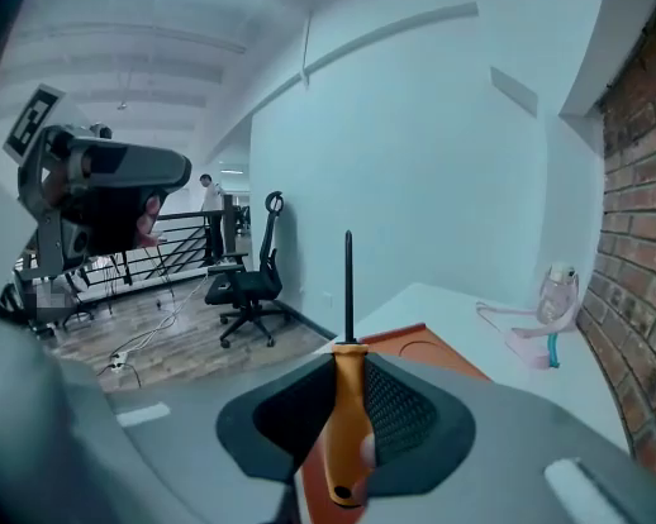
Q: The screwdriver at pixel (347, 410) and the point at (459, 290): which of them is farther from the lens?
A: The point at (459, 290) lies farther out.
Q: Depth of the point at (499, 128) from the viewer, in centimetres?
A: About 47.3cm.
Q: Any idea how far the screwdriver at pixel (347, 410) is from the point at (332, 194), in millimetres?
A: Estimated: 1201mm.
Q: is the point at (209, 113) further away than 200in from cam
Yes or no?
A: no
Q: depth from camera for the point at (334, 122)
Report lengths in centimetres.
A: 105.4cm, roughly.
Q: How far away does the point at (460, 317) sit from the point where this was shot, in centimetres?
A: About 44.9cm.
